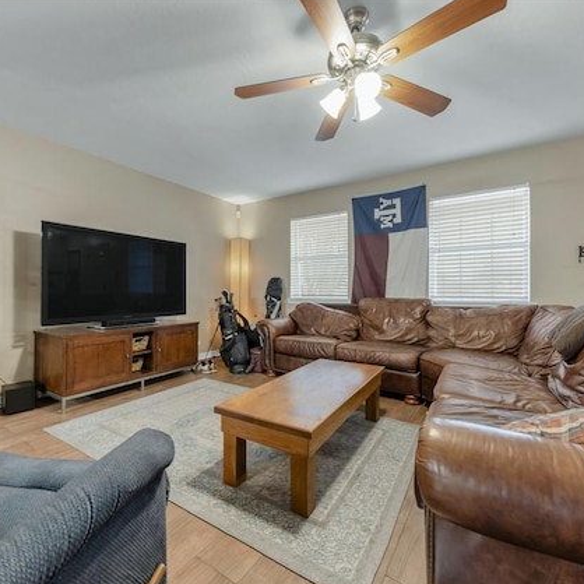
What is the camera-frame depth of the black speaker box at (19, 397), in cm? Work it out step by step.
Edge pixels: (0, 397), (37, 397)
True span across the line of sight ≈ 29.7 cm
Span in the image = 37 - 0 = 37 px
Focal length ≈ 320 px
Distance from the camera = focal length × true span / span in the image = 320 × 29.7 / 37 = 256.9 cm
